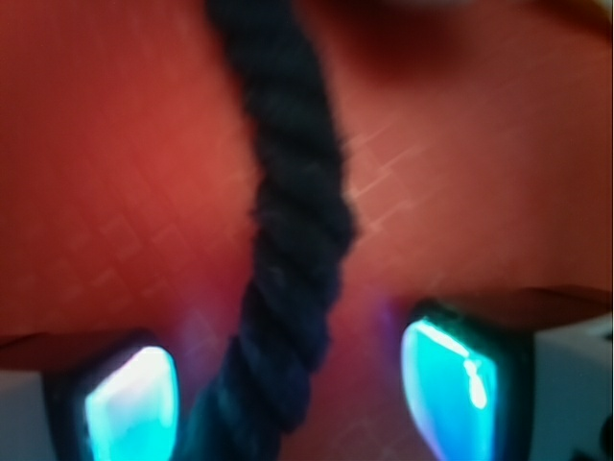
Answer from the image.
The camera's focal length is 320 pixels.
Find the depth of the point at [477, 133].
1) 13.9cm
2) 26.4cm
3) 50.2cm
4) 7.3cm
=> 4) 7.3cm
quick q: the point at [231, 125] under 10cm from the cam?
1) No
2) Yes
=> 2) Yes
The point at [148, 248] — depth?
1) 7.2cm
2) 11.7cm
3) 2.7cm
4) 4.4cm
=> 1) 7.2cm
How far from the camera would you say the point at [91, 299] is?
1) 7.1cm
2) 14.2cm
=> 1) 7.1cm
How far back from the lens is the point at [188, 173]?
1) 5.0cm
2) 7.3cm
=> 2) 7.3cm
